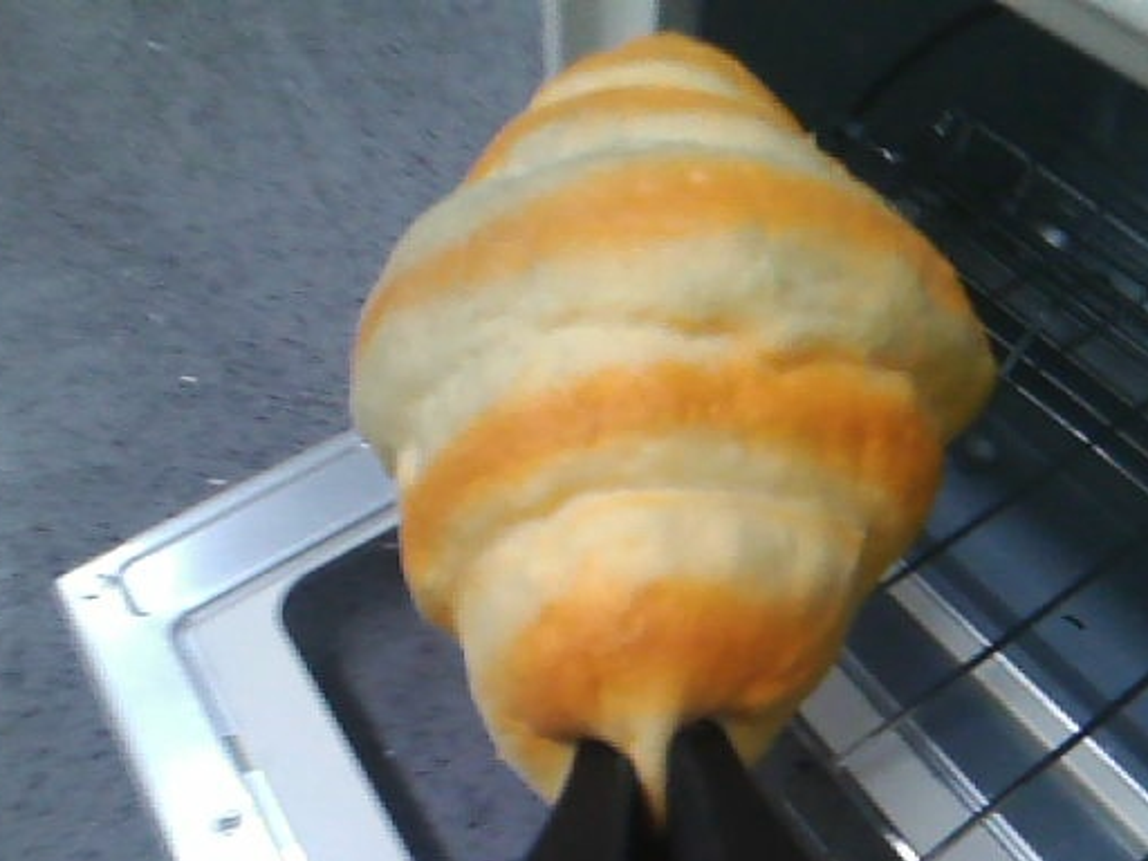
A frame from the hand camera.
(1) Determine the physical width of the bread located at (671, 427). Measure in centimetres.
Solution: roughly 6.7 centimetres
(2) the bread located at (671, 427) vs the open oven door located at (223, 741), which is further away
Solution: I'd go with the open oven door.
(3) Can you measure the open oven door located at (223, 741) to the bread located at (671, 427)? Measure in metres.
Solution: I get 0.186 metres.
